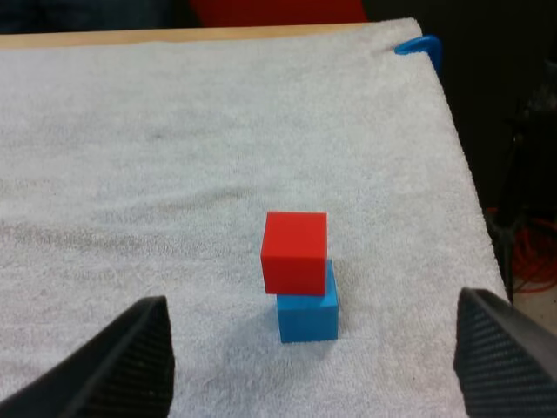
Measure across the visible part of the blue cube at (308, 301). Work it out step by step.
Actual span ~ 3.7 cm
Opposite edges: (277, 304), (338, 299)
Span in the image = sqrt((338 - 277)**2 + (304 - 299)**2) = 61 px
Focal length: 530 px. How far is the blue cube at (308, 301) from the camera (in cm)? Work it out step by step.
Depth = focal length * actual span / span in the image = 530 * 3.7 / 61 = 32.1 cm
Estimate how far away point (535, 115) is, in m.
0.741
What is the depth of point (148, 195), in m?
0.456
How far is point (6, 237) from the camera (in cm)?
42.8
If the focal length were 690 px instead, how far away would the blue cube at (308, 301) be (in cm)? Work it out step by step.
Depth = focal length * actual span / span in the image = 690 * 3.7 / 61 = 41.9 cm
